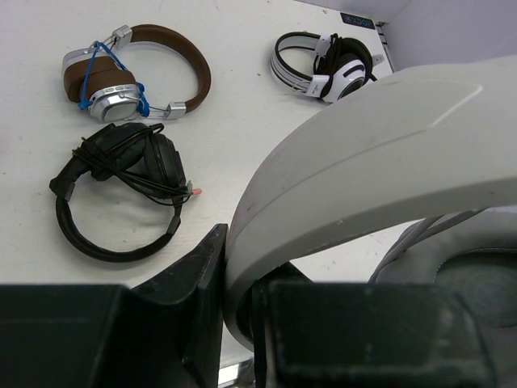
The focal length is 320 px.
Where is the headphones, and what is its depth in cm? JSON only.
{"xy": [98, 81], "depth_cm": 40.5}
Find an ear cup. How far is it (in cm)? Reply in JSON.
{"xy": [74, 74], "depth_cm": 40.1}
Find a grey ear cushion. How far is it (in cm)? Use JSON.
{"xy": [469, 259], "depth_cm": 14.3}
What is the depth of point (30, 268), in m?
0.38
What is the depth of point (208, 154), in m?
0.52
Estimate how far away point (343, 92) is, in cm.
60.1
